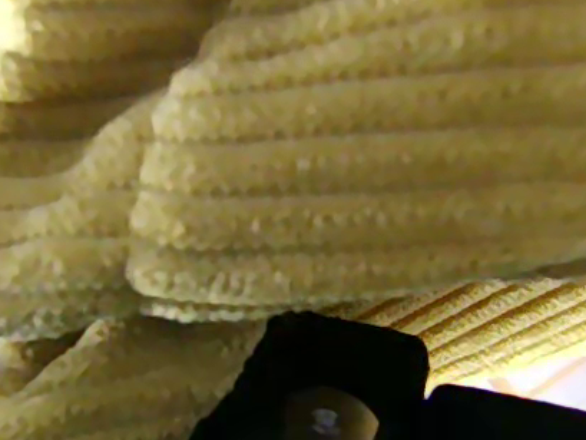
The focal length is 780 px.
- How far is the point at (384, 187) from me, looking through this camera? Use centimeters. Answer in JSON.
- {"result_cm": 8.2}
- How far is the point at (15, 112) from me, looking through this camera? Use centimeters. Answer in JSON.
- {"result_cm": 8.7}
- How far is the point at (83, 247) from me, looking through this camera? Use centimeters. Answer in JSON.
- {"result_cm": 8.3}
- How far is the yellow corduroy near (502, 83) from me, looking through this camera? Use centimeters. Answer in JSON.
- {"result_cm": 8.2}
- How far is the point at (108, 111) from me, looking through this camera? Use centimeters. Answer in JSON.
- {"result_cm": 8.8}
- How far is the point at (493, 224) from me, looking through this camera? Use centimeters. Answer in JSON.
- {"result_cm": 8.3}
